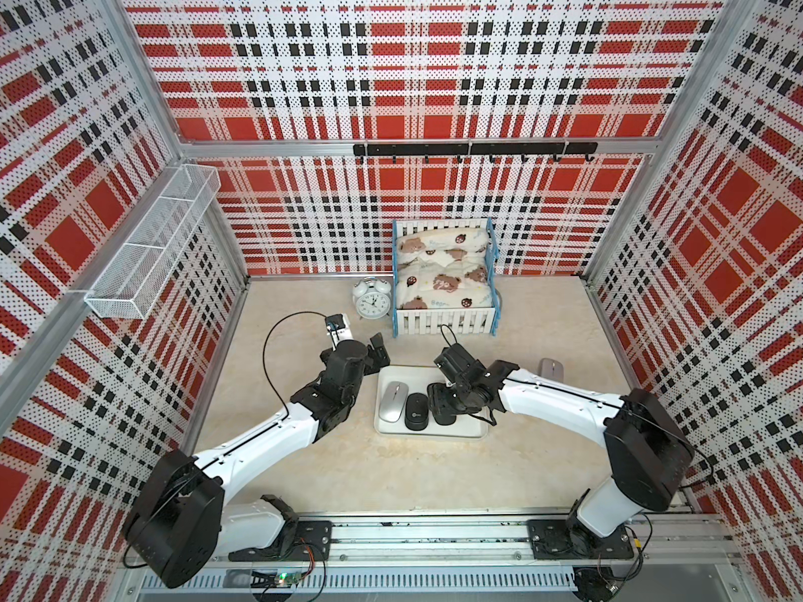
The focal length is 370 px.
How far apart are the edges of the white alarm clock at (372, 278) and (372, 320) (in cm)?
13.0
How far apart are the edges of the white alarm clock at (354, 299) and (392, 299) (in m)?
0.11
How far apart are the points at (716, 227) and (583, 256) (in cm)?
44.1
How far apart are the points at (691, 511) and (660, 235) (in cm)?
65.7
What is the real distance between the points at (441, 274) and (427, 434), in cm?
47.0
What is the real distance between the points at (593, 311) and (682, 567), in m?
0.66
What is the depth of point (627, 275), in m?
1.08
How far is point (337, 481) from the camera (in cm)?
82.9
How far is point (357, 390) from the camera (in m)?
0.68
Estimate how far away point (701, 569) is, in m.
0.74
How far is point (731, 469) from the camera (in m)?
0.75
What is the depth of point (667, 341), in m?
0.93
